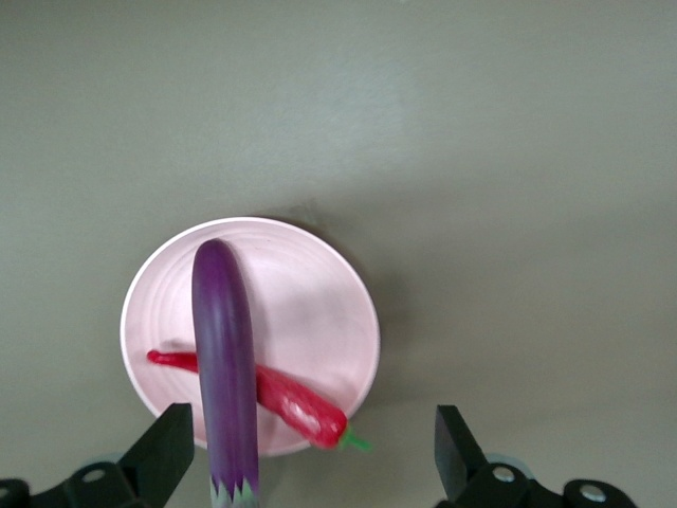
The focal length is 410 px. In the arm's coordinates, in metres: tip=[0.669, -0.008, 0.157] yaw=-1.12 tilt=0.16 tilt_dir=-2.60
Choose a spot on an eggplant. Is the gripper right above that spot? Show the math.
Eggplant: at (224, 350)
Going straight down, the gripper lands at: (325, 287)
Gap right in the picture ≈ -0.069 m
Gap up in the picture ≈ -0.029 m
Picture right, in the arm's axes = (cos(yaw), sin(yaw)) = (cos(-1.12), sin(-1.12)) = (0.436, -0.900)
Picture up, in the arm's axes = (-sin(yaw), cos(yaw)) = (0.900, 0.436)
Move = gap right * picture right + gap up * picture up = -0.069 * (0.436, -0.900) + (-0.029) * (0.900, 0.436) = (-0.056, 0.049) m
Target = tip + move = (0.669, -0.008) + (-0.056, 0.049) = (0.613, 0.041) m
Length of the move = sqrt((-0.056)^2 + 0.049^2) = 0.074 m
Lined up (within 0.02 m)? 0.074 >= 0.02, so no
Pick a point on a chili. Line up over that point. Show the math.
Chili: at (302, 406)
Going straight down, the gripper lands at: (325, 287)
Gap right in the picture ≈ -0.020 m
Gap up in the picture ≈ -0.090 m
Picture right, in the arm's axes = (cos(yaw), sin(yaw)) = (cos(-1.12), sin(-1.12)) = (0.436, -0.900)
Picture up, in the arm's axes = (-sin(yaw), cos(yaw)) = (0.900, 0.436)
Move = gap right * picture right + gap up * picture up = -0.020 * (0.436, -0.900) + (-0.090) * (0.900, 0.436) = (-0.090, -0.021) m
Target = tip + move = (0.669, -0.008) + (-0.090, -0.021) = (0.579, -0.029) m
Length of the move = sqrt((-0.090)^2 + (-0.021)^2) = 0.092 m
Lined up already (within 0.02 m)? 0.092 >= 0.02, so no
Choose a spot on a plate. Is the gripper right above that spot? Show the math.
Plate: at (317, 307)
Going straight down, the gripper lands at: (325, 287)
Gap right in the picture ≈ -0.006 m
Gap up in the picture ≈ -0.018 m
Picture right, in the arm's axes = (cos(yaw), sin(yaw)) = (cos(-1.12), sin(-1.12)) = (0.436, -0.900)
Picture up, in the arm's axes = (-sin(yaw), cos(yaw)) = (0.900, 0.436)
Move = gap right * picture right + gap up * picture up = -0.006 * (0.436, -0.900) + (-0.018) * (0.900, 0.436) = (-0.019, -0.002) m
Target = tip + move = (0.669, -0.008) + (-0.019, -0.002) = (0.650, -0.010) m
Length of the move = sqrt((-0.019)^2 + (-0.002)^2) = 0.019 m
Lined up (within 0.02 m)? 0.019 < 0.02, so yes
